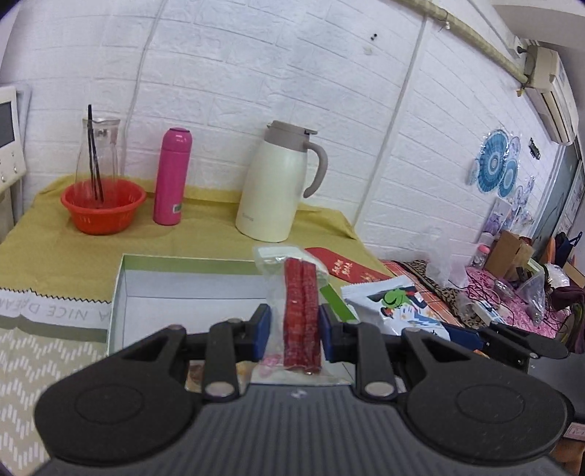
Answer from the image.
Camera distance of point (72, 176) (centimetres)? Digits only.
45
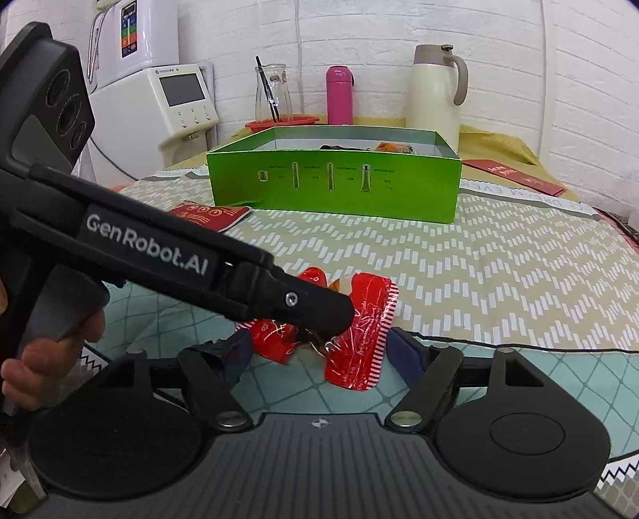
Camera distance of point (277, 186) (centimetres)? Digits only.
32
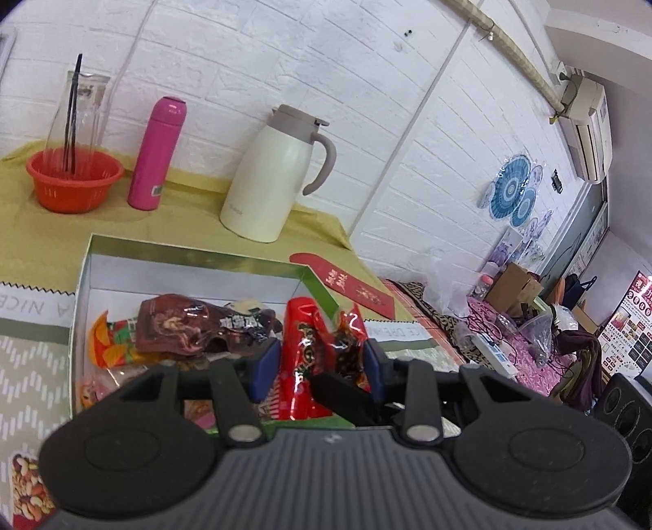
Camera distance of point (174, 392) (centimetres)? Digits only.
7
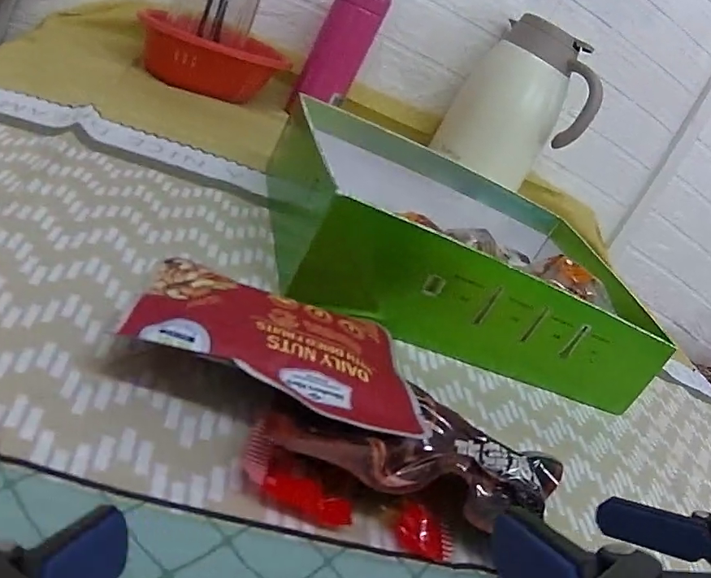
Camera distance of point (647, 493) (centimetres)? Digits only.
35
